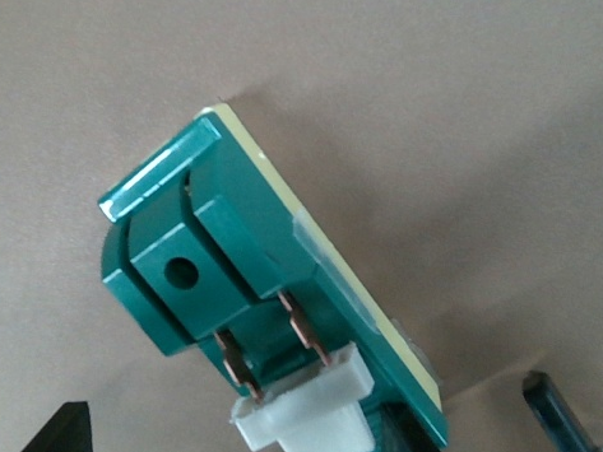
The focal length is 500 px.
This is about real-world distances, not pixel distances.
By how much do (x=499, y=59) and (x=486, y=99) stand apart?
0.036 feet

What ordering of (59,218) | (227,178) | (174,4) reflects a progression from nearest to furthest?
(227,178)
(174,4)
(59,218)

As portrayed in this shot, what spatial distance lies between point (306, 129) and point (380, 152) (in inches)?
0.91

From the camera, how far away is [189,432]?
7.53 inches

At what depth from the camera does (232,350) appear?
132 millimetres

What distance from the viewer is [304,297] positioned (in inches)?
5.14

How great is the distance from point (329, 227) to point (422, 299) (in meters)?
0.038

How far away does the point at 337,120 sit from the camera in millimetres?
147

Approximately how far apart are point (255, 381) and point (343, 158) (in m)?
0.070

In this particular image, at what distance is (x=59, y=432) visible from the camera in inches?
4.88

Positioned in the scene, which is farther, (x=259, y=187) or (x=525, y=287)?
(x=525, y=287)

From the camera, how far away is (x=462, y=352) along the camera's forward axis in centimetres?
16.6

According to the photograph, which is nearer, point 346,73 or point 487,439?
point 346,73

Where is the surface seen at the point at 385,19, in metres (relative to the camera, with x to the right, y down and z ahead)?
(0.023, -0.057, 0.137)

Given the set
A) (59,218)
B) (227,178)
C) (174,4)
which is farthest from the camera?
(59,218)

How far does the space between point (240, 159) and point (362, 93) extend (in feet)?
0.136

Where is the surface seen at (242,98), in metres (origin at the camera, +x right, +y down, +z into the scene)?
(-0.018, -0.039, 0.148)

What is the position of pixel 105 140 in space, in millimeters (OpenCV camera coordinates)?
(-64, -28, 158)

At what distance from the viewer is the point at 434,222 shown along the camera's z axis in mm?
153

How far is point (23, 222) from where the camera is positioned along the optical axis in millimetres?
171

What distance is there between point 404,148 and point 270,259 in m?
0.058

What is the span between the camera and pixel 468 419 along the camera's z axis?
0.569 feet

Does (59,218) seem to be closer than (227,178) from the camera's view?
No
